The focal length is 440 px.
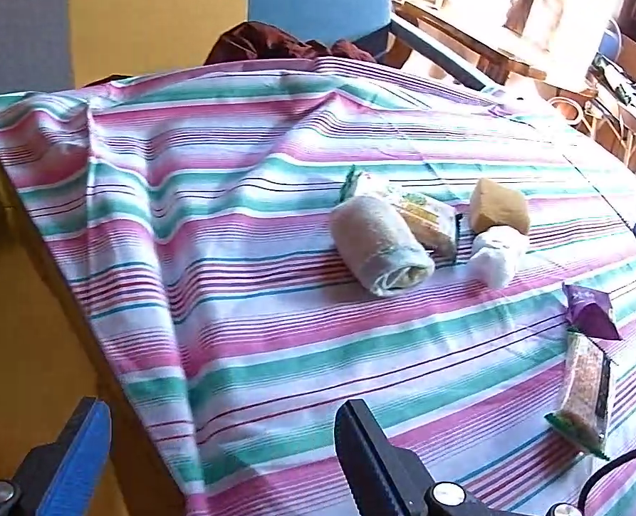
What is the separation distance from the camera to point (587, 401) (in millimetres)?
245

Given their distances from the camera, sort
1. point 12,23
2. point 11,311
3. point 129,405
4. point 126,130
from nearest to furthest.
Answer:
1. point 129,405
2. point 11,311
3. point 126,130
4. point 12,23

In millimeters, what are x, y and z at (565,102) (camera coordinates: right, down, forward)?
(732, -443, 1060)

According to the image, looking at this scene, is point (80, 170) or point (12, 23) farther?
point (12, 23)

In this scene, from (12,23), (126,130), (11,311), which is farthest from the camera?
(12,23)

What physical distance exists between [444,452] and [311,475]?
0.263ft

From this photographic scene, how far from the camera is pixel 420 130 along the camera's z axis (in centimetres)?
50.6

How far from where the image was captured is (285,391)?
0.739 feet

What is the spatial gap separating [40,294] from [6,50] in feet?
2.57

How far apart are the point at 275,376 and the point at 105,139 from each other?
270 mm

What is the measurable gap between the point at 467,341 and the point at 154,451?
8.72 inches

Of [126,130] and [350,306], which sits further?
[126,130]

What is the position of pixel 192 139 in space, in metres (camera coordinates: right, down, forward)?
(-0.110, -0.110, 0.378)

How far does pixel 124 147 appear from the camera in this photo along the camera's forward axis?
0.36 meters

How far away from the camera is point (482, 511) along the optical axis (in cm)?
7.1

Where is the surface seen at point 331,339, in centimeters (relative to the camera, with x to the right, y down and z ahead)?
(0.9, 4.9, 25.9)

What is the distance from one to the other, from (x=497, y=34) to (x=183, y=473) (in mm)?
1407

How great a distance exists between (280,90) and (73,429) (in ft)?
1.36

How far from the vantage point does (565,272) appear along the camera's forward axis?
1.276 ft

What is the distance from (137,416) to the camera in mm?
146

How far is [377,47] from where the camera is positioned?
1.01 m

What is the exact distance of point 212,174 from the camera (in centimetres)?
34.6

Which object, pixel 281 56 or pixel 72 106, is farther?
pixel 281 56
